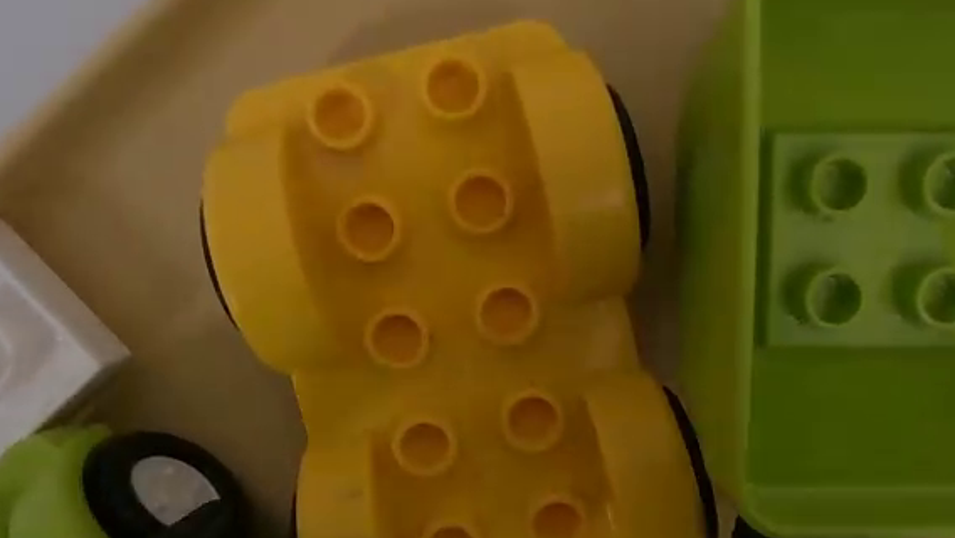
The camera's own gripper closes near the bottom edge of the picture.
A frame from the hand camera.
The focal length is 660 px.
Query: In this image, how far are the gripper's fingertips from the white block seen at x=10, y=347, in centimeters? Roughly is fine. Number only.
Result: 8
